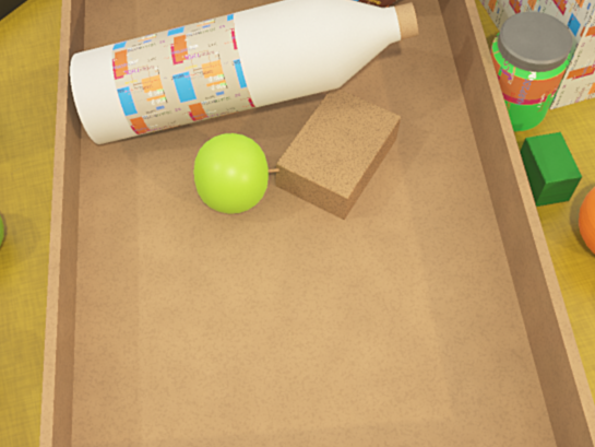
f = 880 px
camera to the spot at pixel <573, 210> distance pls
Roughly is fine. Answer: 827 mm
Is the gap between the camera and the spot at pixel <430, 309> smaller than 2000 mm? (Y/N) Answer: Y
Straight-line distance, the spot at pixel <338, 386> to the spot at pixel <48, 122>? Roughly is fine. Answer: 391 mm
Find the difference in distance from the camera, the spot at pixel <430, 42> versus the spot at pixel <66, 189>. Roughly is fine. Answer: 180 mm
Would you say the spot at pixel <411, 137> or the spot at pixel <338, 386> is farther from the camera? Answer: The spot at pixel <411, 137>
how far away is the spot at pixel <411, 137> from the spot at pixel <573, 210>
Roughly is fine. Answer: 163 mm
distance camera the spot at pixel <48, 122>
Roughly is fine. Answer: 861 mm
